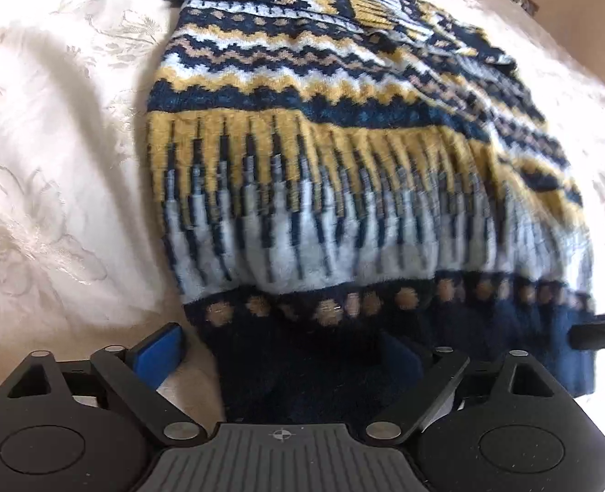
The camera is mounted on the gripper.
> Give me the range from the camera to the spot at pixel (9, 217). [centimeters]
Approx. 10.3 centimeters.
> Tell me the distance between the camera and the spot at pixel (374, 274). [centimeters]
Approx. 15.1 centimeters.
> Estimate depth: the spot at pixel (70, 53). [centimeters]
Approx. 15.1 centimeters.
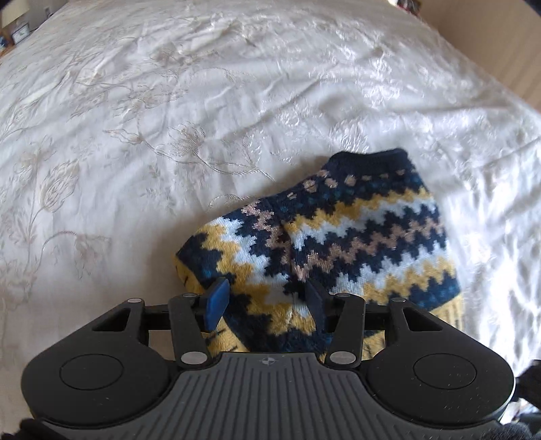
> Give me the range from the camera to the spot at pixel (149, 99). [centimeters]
Approx. 25.1 centimeters.
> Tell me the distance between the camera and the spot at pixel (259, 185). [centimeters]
Approx. 21.8 centimeters.
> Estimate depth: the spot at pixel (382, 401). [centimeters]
Approx. 4.0 centimeters.
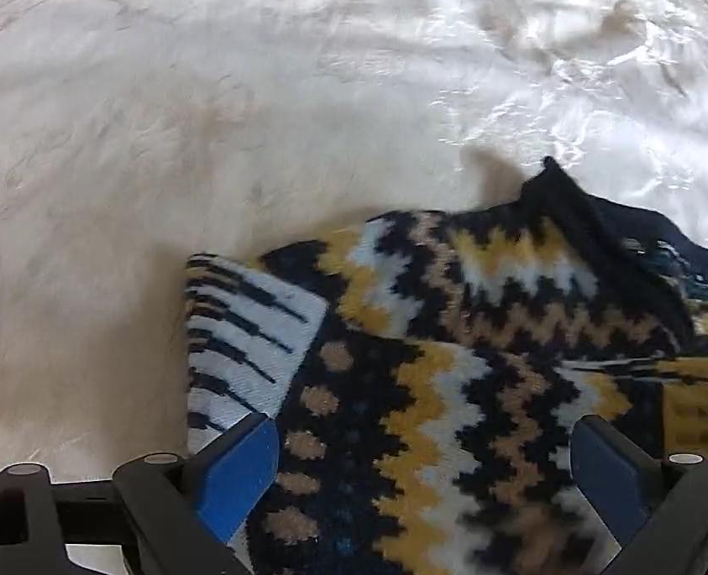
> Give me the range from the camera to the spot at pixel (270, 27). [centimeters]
Approx. 32.7 centimeters.
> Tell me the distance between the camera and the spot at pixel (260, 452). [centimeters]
Approx. 13.2 centimeters.
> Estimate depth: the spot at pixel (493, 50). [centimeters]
Approx. 38.0 centimeters.
